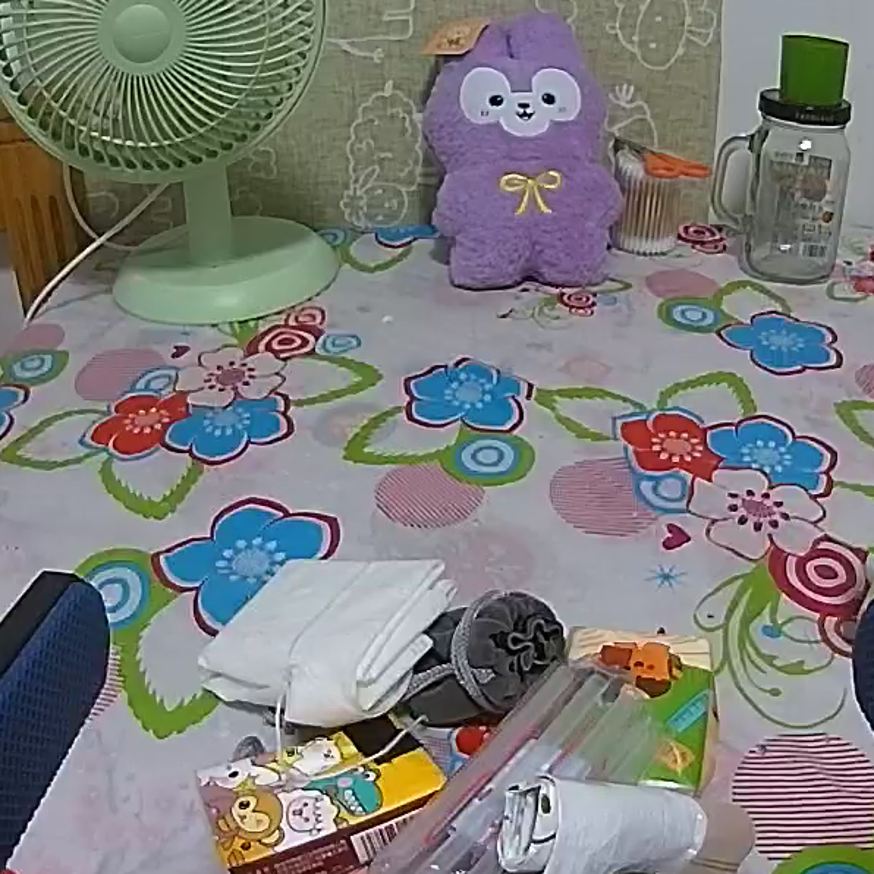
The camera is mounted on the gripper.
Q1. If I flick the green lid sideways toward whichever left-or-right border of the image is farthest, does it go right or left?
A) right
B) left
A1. B

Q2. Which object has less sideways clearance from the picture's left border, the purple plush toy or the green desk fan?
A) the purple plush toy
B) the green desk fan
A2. B

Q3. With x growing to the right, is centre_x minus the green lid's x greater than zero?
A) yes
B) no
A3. B

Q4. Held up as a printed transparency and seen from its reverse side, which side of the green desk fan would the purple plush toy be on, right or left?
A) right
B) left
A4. B

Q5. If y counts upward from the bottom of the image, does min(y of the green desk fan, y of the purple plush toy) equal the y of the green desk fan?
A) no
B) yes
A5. A

